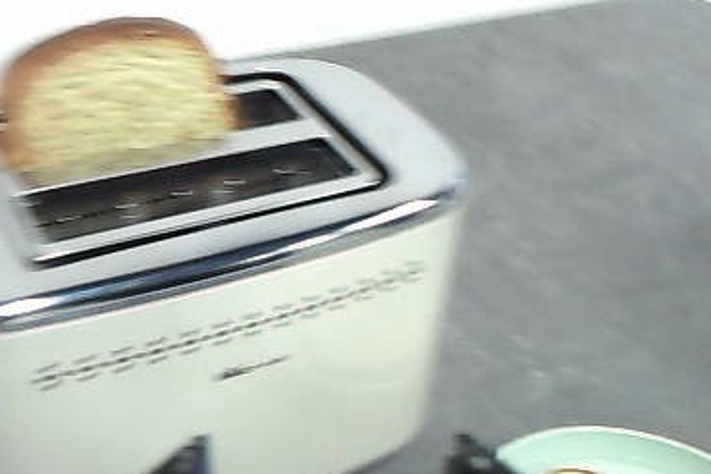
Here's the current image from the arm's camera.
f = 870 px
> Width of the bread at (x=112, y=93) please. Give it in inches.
Somewhere near 2.4 in.
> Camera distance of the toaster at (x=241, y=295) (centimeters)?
34.2 cm or so.
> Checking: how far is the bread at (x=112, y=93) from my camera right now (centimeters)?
Roughly 37.9 cm from the viewpoint.
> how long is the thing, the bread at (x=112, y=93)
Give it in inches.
I'd say 3.7 in.
